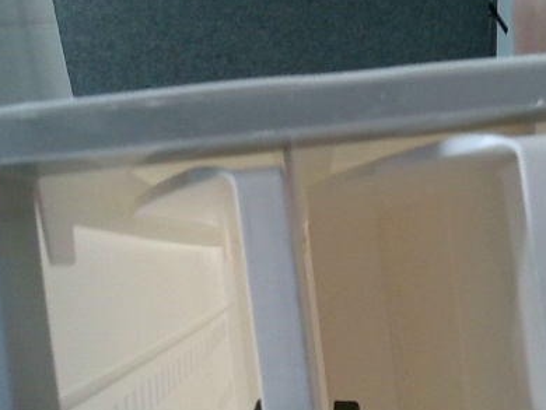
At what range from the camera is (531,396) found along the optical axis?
0.135m

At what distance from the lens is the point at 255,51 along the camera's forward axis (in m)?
2.537

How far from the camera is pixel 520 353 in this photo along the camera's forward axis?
0.143 meters

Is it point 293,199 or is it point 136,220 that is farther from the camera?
point 136,220

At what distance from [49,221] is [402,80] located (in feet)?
0.325

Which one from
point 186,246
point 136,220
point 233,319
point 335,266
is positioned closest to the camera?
point 136,220

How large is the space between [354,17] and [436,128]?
8.287 feet

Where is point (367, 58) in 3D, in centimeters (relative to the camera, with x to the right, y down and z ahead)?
(44.1, -67.8, 252.9)

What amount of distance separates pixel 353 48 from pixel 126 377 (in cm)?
248.3

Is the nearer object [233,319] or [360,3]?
[233,319]

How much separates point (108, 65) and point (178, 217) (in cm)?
250.9

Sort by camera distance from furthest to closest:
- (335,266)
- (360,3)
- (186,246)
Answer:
(360,3)
(186,246)
(335,266)

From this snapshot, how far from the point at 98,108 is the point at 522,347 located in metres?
0.123

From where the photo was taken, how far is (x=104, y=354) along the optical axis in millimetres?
188

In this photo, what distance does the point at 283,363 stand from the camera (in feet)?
0.416

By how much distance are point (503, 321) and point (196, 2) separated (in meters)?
2.542

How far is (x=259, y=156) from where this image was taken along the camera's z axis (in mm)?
134

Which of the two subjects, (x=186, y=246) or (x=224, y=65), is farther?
(x=224, y=65)

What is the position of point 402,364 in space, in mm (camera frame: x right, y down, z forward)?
(66, 82, 267)

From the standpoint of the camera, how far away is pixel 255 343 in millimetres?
129

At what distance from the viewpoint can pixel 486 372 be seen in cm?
19.7

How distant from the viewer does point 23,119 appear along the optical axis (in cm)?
13.0

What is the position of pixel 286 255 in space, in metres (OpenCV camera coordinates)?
(0.003, 0.012, 0.129)
